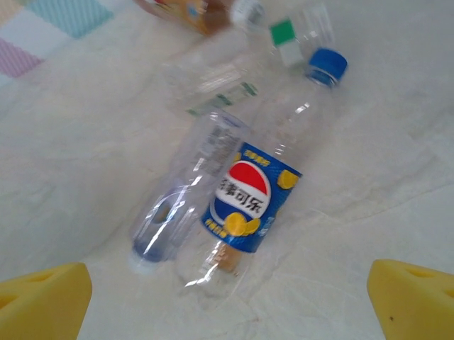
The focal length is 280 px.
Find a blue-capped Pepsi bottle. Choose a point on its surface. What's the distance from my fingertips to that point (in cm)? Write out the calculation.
Where the fingertips would meet: at (228, 275), depth ~ 9.3 cm
Blue-capped Pepsi bottle: at (215, 256), depth ~ 28.1 cm
Forward = object depth - fingertip depth = 28.1 - 9.3 = 18.8 cm
Right of the fingertips ~ -1.0 cm
Down from the fingertips ~ 5.2 cm
Distance = sqrt(forward**2 + right**2 + down**2) = sqrt(18.8**2 + (-1.0)**2 + 5.2**2) = 19.5 cm
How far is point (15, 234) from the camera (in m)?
0.452
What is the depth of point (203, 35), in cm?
30.7
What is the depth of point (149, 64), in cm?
36.8
